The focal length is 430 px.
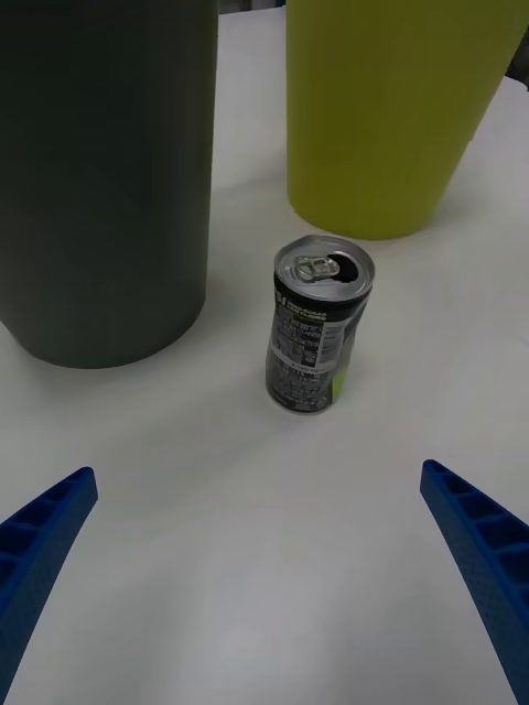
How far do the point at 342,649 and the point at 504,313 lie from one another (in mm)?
282

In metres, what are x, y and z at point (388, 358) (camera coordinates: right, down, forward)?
(0.093, 0.003, 0.320)

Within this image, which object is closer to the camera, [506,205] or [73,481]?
[73,481]

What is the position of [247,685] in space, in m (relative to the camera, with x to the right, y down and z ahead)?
(-0.007, 0.149, 0.193)

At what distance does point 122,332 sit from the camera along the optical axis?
28.3 cm

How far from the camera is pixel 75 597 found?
213mm

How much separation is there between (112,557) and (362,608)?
13.0cm

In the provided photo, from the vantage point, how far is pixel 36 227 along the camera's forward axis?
0.687 feet

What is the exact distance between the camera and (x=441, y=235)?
424 millimetres

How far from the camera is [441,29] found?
273 millimetres

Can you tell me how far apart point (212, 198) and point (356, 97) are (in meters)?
0.185

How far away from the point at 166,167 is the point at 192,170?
0.076 ft

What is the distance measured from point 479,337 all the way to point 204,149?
24.5 cm

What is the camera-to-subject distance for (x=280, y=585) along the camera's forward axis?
220 mm

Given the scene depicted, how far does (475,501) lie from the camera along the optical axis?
0.125 meters

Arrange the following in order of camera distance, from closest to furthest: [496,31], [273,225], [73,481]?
[73,481], [496,31], [273,225]

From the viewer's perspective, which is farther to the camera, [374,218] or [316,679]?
[374,218]

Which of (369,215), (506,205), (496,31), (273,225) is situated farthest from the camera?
(506,205)

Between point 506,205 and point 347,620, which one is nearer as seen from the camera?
point 347,620

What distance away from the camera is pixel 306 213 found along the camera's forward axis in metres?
0.423

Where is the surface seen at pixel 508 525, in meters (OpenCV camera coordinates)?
(0.065, 0.046, 0.114)

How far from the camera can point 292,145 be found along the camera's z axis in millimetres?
394

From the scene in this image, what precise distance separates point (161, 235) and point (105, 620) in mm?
201
